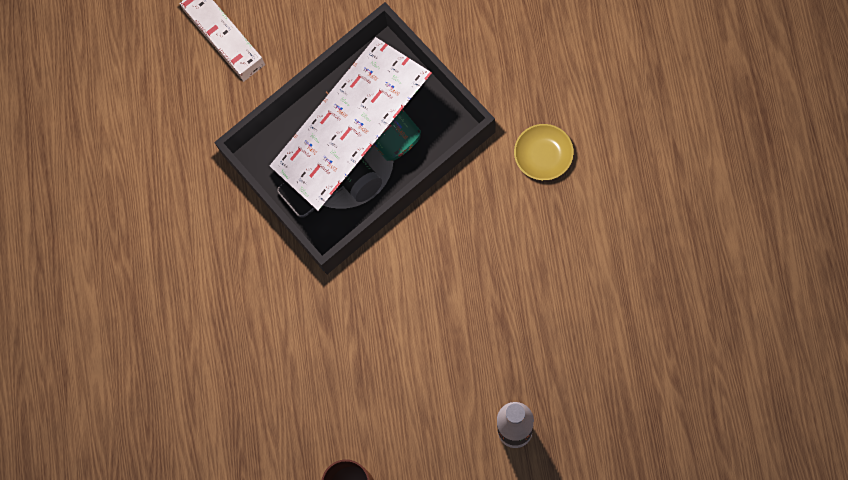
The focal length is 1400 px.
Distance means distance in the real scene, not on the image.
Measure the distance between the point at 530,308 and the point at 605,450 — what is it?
277 millimetres

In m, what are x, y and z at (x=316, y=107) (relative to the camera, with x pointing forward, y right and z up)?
(2.573, -0.197, 0.243)

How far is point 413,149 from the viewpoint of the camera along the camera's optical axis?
2.54 metres

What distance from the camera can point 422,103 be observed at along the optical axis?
2.56m

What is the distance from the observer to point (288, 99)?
254.5 centimetres

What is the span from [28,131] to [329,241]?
1.988 ft

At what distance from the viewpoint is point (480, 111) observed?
2.48 metres

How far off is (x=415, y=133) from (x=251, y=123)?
0.987 feet

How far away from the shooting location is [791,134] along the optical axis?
2.51 metres

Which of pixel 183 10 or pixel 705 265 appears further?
pixel 183 10

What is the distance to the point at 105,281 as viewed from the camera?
251.8cm

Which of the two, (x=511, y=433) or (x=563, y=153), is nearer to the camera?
(x=511, y=433)

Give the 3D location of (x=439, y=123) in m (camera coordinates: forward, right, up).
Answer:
(2.551, 0.028, 0.212)

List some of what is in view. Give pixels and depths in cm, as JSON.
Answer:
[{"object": "bottle", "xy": [515, 424], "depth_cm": 220.5}]

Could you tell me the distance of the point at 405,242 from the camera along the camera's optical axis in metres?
2.50

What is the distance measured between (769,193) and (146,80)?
1155 mm

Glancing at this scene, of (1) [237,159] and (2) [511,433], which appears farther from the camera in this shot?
(1) [237,159]

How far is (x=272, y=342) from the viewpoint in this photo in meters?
2.47
